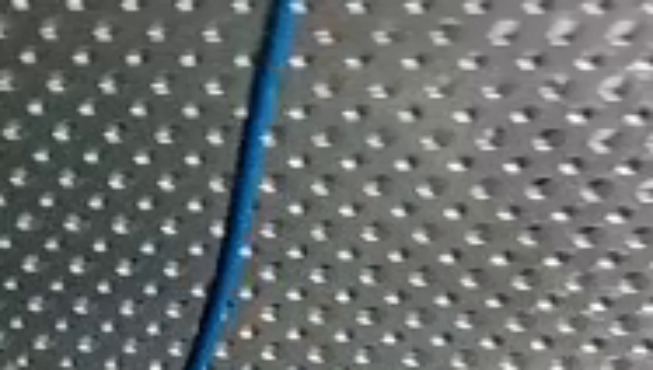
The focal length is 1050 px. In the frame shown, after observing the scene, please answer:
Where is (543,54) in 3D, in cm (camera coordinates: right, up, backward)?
(7.5, 4.5, -39.1)

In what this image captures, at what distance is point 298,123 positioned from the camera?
401 millimetres

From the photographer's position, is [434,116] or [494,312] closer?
[434,116]

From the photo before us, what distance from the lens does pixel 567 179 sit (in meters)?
0.41

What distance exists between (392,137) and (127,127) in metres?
0.10

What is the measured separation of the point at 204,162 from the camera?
40.8cm

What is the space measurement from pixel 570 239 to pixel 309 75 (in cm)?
12.2

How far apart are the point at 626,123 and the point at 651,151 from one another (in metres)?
0.01

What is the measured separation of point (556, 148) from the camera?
0.41 metres

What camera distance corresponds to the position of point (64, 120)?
15.72 inches

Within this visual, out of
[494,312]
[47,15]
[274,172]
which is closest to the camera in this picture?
[47,15]

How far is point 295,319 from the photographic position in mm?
440

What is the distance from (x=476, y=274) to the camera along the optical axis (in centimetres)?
43.4

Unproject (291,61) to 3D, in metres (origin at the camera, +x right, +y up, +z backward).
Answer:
(-0.013, 0.045, -0.391)

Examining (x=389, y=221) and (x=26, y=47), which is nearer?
(x=26, y=47)

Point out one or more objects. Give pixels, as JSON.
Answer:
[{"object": "blue cable", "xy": [253, 137]}]

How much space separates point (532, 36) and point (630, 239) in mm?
94

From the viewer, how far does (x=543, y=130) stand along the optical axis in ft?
1.33
